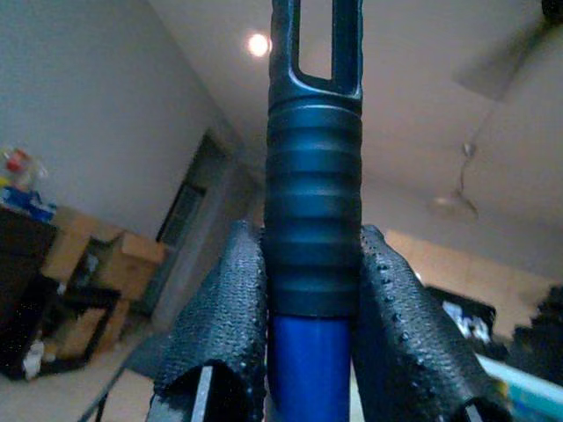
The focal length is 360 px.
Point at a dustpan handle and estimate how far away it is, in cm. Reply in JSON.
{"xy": [313, 237], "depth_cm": 7.8}
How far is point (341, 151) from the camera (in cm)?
8.2
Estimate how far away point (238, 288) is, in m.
0.07
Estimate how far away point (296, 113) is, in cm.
8.2
